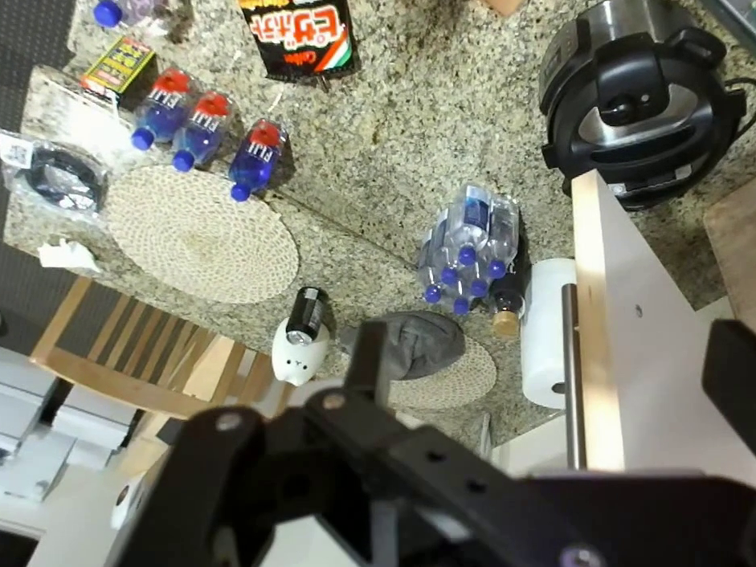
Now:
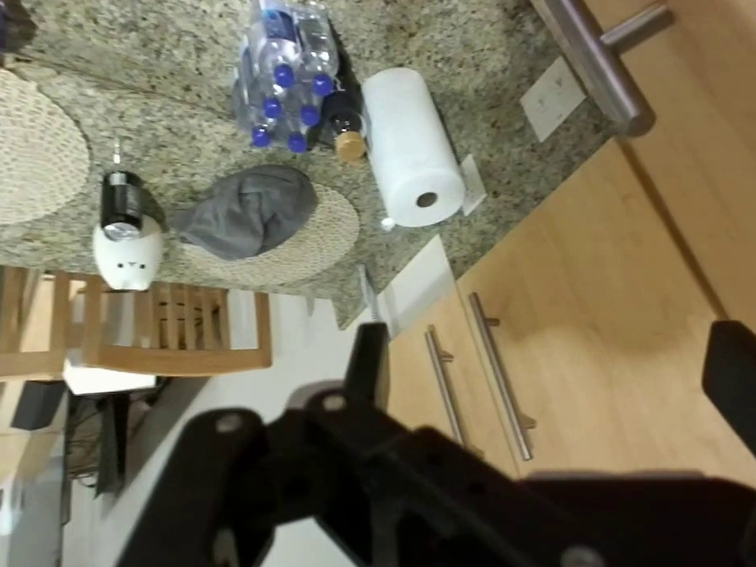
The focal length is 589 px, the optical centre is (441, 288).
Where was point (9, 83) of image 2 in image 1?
[262, 211]
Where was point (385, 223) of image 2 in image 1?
[518, 386]
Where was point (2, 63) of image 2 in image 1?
[264, 197]
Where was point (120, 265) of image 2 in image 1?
[288, 361]
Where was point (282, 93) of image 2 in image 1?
[460, 267]
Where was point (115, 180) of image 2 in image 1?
[308, 294]
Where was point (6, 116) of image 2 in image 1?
[251, 231]
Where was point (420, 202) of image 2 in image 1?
[555, 388]
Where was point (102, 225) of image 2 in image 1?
[287, 326]
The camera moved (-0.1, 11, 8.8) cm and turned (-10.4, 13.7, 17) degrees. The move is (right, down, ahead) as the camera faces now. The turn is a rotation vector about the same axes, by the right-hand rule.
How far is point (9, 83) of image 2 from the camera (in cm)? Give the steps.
Same point in image 1: (262, 211)
Lens distortion: small
Without the rotation = (262, 211) rotated by (10.4, -13.7, -17) degrees = (49, 172)
Shift in y = 172 - 83 = 89 px
Pixels from centre = 172 - 288 = -116 px
Depth = (focal length * move down - pixels from centre * move ahead) / shift = (589 * 11 - (-116) * 8.8) / 89 = (6479 - (-1020.8)) / 89 = 7499.8 / 89 = 84.3 cm
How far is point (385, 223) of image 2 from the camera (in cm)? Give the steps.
Same point in image 1: (518, 386)
Lens distortion: small
Without the rotation = (518, 386) rotated by (10.4, -13.7, -17) degrees = (387, 273)
Shift in y = 273 - 223 = 50 px
Pixels from centre = 273 - 288 = -15 px
Depth = (focal length * move down - pixels from centre * move ahead) / shift = (589 * 11 - (-15) * 8.8) / 50 = (6479 - (-132)) / 50 = 6611 / 50 = 132.2 cm
